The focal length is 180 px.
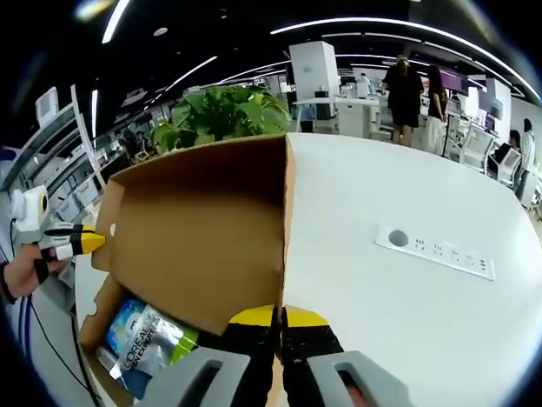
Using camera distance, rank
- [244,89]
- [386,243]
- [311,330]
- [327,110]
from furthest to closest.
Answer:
[327,110] → [244,89] → [386,243] → [311,330]

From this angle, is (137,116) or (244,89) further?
(137,116)

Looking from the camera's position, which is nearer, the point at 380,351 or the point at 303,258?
the point at 380,351

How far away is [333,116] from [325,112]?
320 mm

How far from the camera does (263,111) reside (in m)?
0.412

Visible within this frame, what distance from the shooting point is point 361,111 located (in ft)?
7.626

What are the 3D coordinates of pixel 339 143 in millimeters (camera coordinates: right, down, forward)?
(286, -262, 717)

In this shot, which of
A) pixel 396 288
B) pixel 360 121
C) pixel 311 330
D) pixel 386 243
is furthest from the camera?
pixel 360 121

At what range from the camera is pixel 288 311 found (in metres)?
0.089

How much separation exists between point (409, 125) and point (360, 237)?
8.278ft

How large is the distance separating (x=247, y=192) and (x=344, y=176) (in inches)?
15.29

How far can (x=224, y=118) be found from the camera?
400 mm

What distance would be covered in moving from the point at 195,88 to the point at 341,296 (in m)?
6.673

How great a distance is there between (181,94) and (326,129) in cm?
473.0

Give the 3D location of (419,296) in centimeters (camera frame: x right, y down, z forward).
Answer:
(21.4, 13.0, 17.4)

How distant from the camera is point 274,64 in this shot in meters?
4.619

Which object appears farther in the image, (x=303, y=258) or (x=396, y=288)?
(x=303, y=258)

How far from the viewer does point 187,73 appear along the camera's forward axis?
4210 millimetres

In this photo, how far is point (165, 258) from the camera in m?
0.176

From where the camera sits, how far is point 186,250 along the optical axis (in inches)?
6.71

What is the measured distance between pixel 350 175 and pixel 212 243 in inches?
17.20

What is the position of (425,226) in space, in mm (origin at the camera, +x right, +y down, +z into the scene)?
(312, 39, 274)

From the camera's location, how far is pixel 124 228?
0.221 metres
